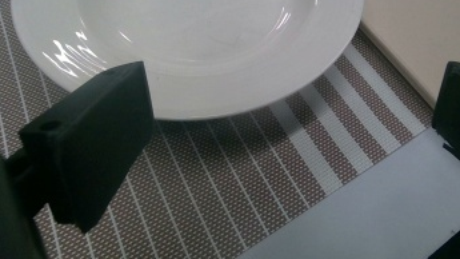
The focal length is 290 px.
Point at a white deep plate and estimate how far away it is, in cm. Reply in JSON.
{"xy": [192, 12], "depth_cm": 20.5}
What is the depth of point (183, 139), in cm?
16.5
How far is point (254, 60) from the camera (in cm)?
18.7
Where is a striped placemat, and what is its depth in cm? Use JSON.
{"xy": [212, 184], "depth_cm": 15.4}
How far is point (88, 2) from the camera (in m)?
0.18
